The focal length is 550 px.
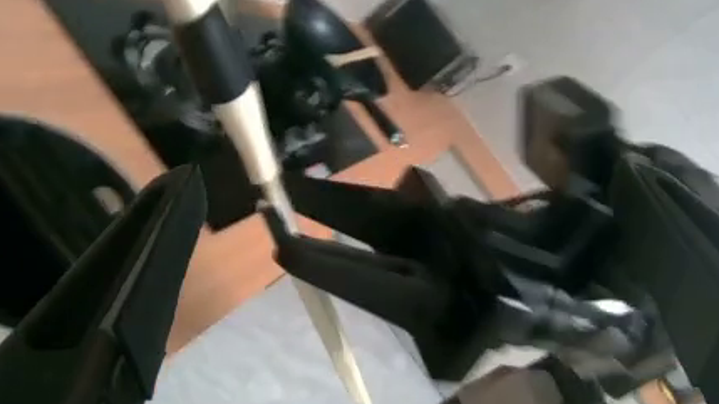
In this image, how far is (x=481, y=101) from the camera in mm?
1966

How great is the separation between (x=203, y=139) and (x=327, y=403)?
116.0 cm

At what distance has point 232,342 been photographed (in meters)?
1.535

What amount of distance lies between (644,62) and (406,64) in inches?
31.37

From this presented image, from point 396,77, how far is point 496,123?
0.506 metres

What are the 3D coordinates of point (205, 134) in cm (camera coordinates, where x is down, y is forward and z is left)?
(-10.0, 80.6, 22.7)

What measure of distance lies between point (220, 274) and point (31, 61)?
1.077 ft

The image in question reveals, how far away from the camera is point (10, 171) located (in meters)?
0.278

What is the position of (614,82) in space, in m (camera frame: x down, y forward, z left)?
(-0.401, 1.788, -0.859)

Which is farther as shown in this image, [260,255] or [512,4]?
[512,4]

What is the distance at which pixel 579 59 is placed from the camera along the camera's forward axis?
71.78 inches

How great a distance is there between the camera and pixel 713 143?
5.593ft

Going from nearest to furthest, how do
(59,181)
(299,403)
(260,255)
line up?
(59,181) < (260,255) < (299,403)

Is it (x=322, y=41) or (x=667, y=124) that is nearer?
(x=322, y=41)

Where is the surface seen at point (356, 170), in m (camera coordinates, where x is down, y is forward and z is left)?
(-0.065, 1.087, 0.005)

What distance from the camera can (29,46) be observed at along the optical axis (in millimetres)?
635

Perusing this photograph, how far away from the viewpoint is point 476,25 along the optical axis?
76.32 inches

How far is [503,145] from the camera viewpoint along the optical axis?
195.7 centimetres

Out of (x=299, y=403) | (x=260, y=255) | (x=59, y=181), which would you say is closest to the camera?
(x=59, y=181)

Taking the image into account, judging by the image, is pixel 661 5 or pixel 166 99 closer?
pixel 166 99

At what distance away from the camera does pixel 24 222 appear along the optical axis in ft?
0.889

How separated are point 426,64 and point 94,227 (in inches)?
57.76

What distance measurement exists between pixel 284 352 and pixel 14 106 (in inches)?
49.16
